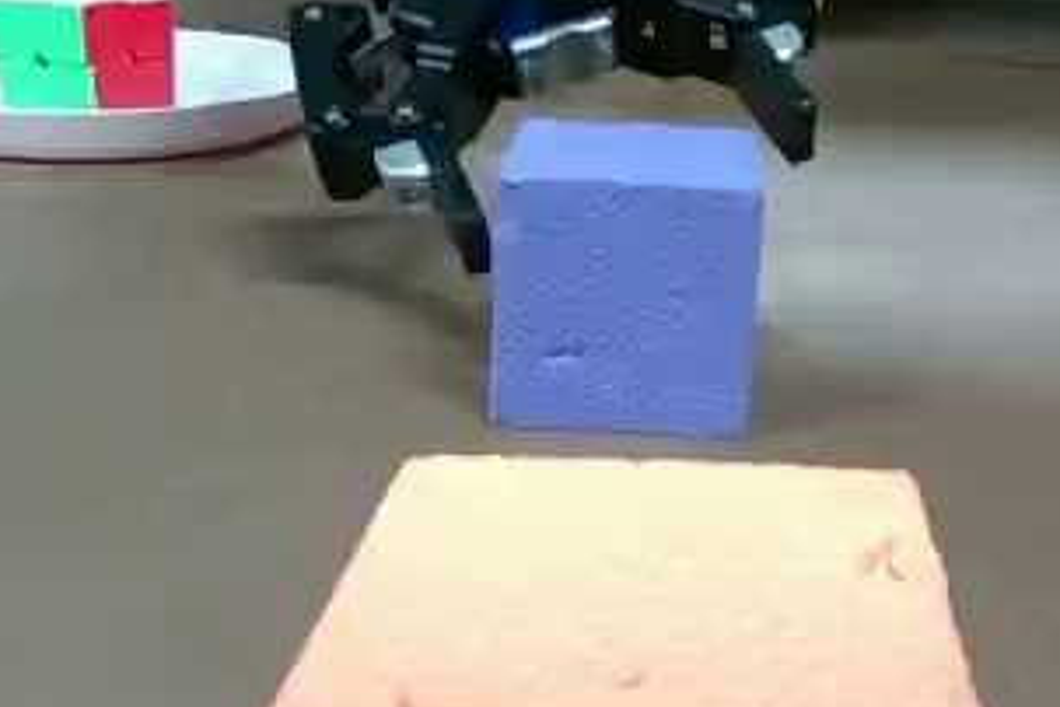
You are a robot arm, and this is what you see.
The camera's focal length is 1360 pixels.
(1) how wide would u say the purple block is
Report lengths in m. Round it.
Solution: 0.06 metres.
